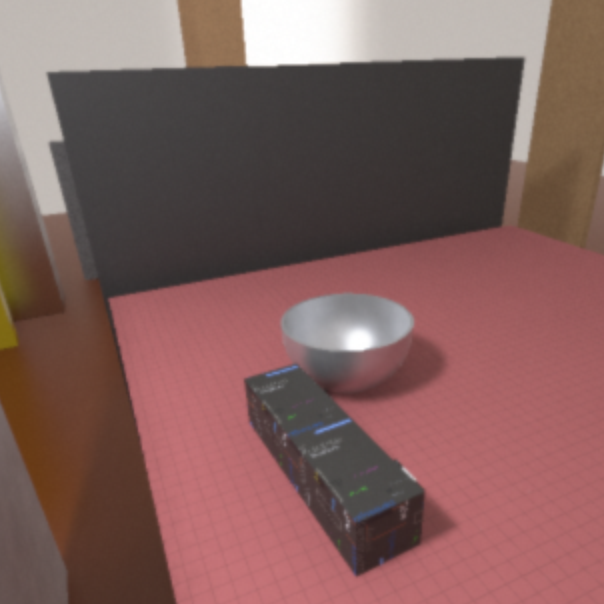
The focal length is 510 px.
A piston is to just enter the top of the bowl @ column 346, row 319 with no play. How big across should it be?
around 161 mm

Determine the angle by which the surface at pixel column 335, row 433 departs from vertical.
around 90 deg

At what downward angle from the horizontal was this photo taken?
around 24 deg

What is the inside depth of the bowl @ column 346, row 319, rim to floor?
around 84 mm

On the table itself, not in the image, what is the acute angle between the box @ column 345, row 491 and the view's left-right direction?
around 64 deg

